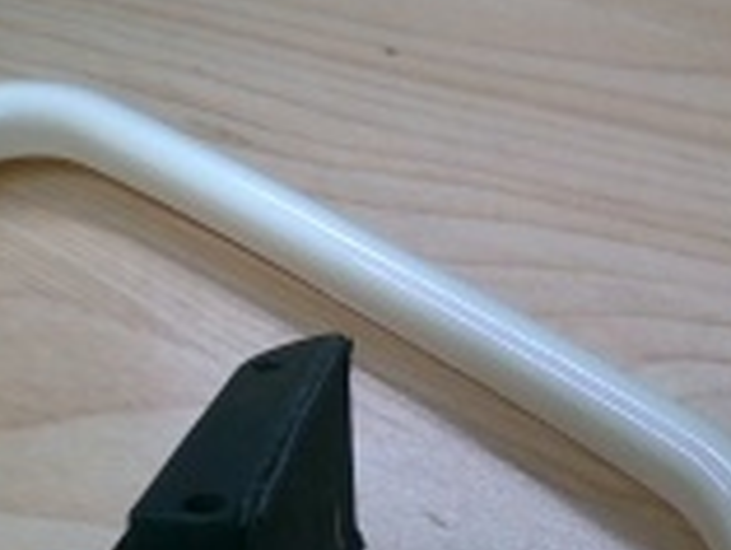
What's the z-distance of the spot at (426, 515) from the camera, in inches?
~5.3 inches.
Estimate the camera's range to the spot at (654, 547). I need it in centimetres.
~12.7 centimetres.
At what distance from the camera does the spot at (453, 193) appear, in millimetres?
~169 millimetres.
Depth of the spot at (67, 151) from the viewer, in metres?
~0.175 metres.
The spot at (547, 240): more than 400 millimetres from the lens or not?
Nope.
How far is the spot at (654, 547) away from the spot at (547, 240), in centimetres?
~5.4 centimetres.
